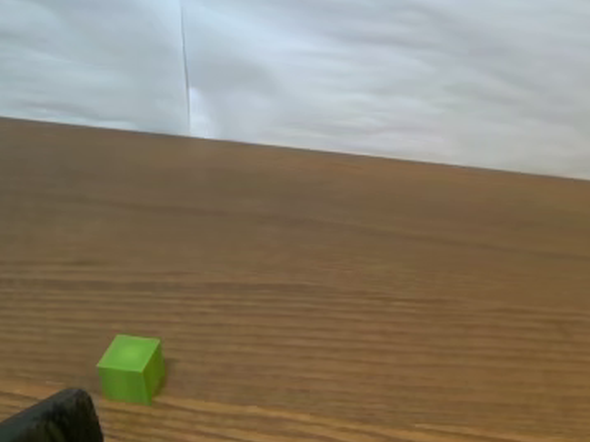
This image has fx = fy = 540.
To pick up the green cube, how wide is it across? [cm]
That'd be about 4 cm.
Looking at this photo, what's the depth of the green cube? [cm]
Close to 29 cm.
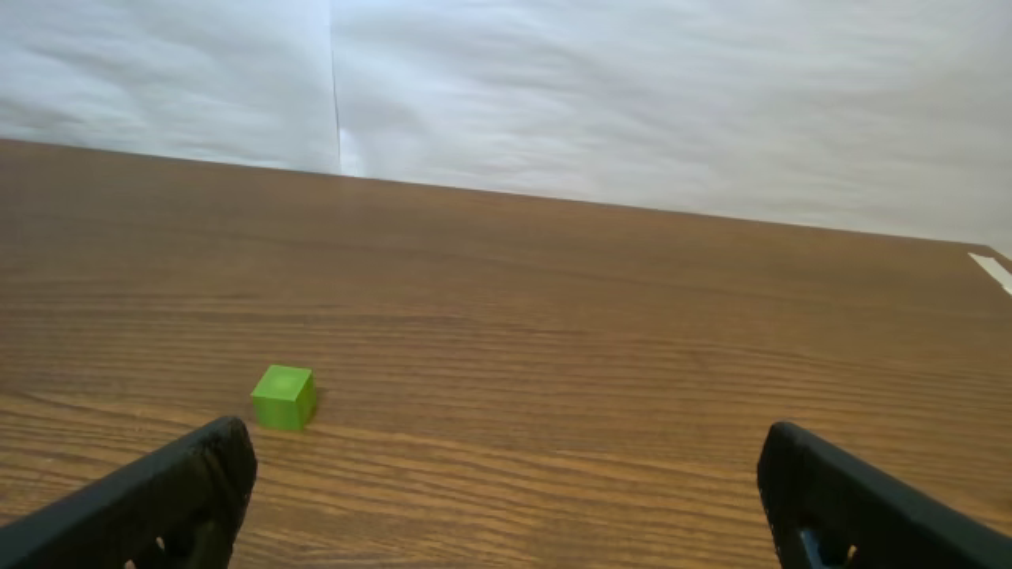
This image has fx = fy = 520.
Looking at this photo, what's the depth of the green cube? [cm]
Close to 29 cm.
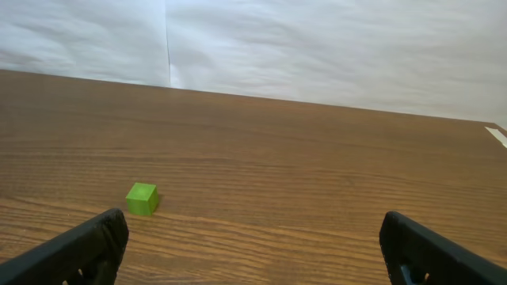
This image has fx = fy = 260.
Looking at this photo, what's the depth of the green cube? [cm]
Close to 29 cm.
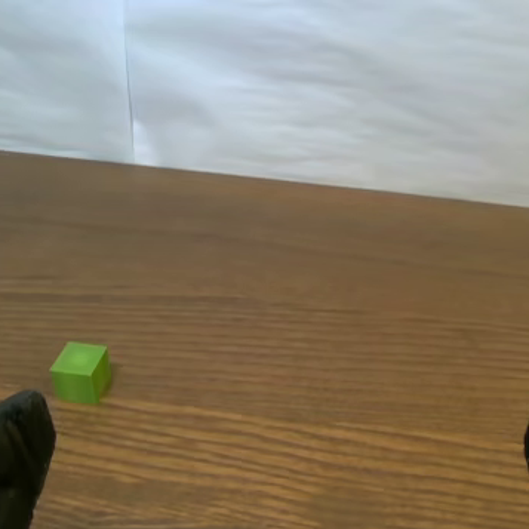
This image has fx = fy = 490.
Looking at this photo, what's the depth of the green cube? [cm]
Close to 29 cm.
